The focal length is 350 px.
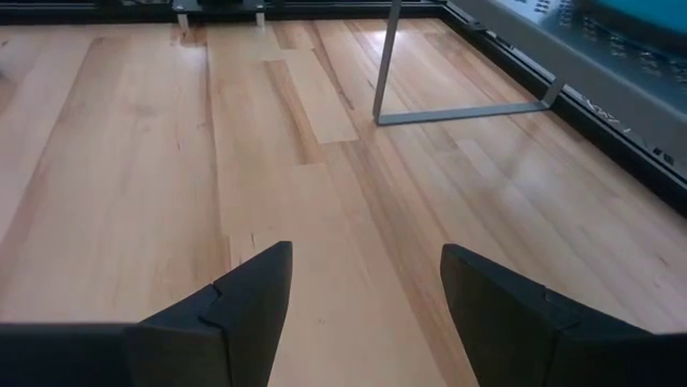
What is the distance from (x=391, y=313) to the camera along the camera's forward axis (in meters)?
0.219

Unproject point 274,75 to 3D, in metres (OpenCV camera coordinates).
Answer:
(-0.079, -0.143, 0.412)

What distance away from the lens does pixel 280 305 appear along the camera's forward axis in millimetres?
91

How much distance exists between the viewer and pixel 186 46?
444mm

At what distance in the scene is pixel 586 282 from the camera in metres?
0.248

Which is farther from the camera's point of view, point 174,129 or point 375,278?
point 174,129

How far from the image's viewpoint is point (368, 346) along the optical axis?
204 mm

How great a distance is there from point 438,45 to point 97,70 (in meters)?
0.447

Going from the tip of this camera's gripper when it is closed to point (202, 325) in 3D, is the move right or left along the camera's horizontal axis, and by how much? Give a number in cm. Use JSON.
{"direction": "left", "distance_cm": 3.4}

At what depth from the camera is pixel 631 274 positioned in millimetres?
257

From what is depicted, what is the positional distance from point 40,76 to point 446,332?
46.6 centimetres

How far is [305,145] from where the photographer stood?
326 millimetres

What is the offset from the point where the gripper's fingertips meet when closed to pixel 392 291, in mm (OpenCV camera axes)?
(23, 44, 120)

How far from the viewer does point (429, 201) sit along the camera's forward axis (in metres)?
0.290

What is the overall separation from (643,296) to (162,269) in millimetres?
332

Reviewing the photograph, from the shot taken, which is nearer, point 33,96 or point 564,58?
point 564,58

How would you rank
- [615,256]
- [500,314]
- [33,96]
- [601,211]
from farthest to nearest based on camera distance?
[33,96] > [601,211] > [615,256] > [500,314]

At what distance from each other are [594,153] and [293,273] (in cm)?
33.9

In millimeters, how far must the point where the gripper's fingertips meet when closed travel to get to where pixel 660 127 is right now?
105

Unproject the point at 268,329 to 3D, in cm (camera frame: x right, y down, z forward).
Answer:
(-1.7, 3.1, 8.2)

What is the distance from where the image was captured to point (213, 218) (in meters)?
0.258

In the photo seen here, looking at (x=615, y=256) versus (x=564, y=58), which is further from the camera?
(x=615, y=256)

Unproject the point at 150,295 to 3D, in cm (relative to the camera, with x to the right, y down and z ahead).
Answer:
(-11.7, 6.1, 21.3)

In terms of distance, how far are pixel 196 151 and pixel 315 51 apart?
241mm

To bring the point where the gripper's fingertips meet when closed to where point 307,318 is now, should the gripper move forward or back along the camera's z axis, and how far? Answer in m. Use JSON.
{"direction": "forward", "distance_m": 0.103}

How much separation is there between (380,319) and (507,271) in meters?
0.146

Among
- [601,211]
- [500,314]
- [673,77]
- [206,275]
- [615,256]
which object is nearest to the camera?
[500,314]
